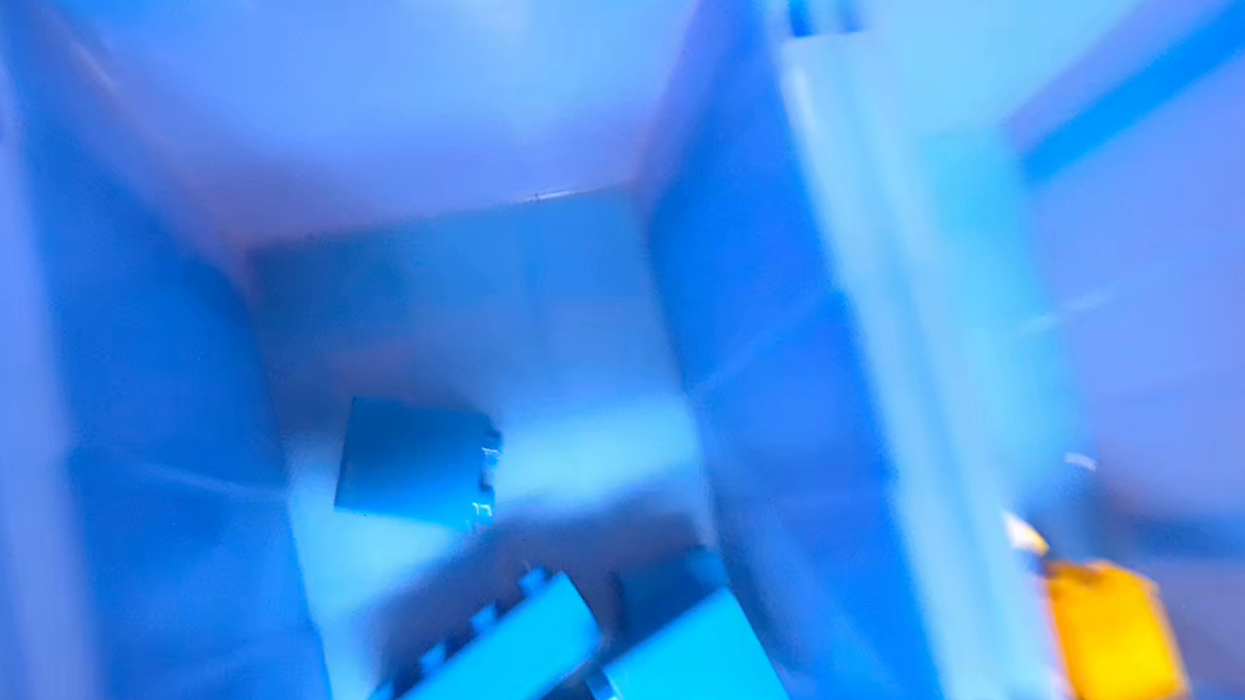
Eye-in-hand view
To pick up the blue lego near [421, 457], how wide is it across?
1. 35.2 cm
2. 8.6 cm
3. 4.2 cm
4. 17.4 cm
3. 4.2 cm
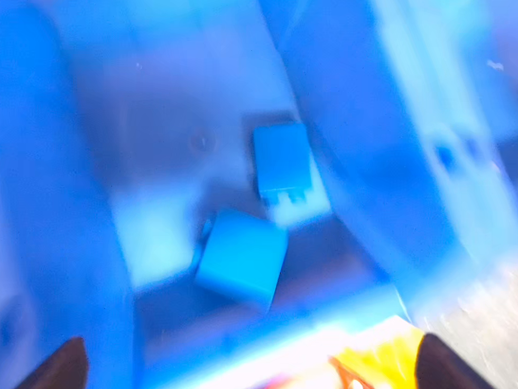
To pick up the small blue block near [246, 246], how wide is it across?
1. 6.3 cm
2. 2.7 cm
3. 1.7 cm
4. 4.1 cm
4. 4.1 cm
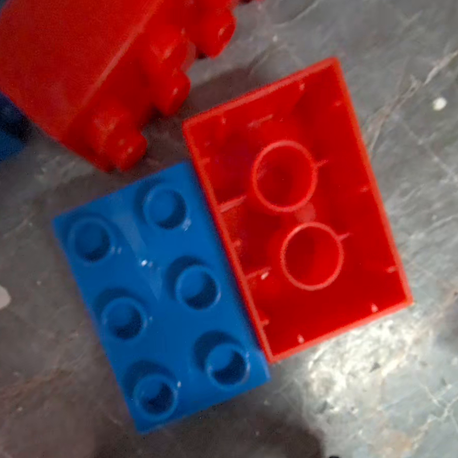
To pick up the blue studded plastic brick near [141, 243], how wide is it across?
1. 4.8 cm
2. 2.9 cm
2. 2.9 cm
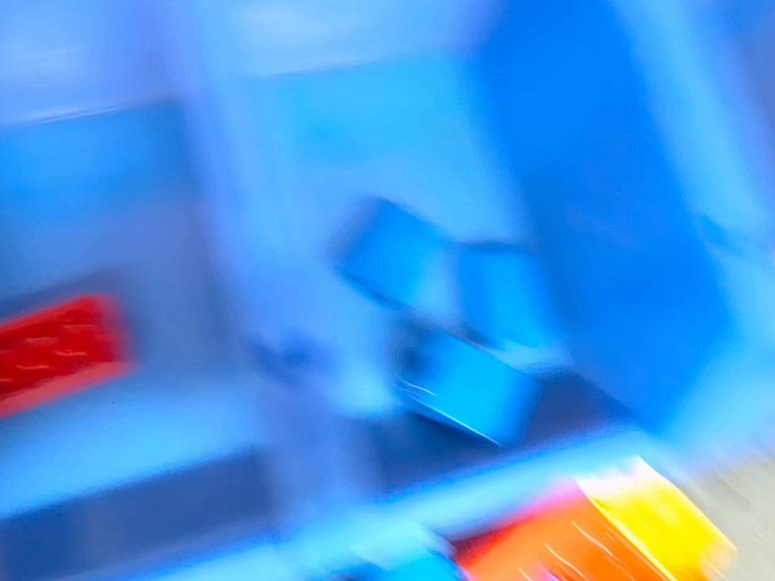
To pick up the small blue plastic brick near [387, 263], how wide is it across?
1. 4.3 cm
2. 7.2 cm
1. 4.3 cm
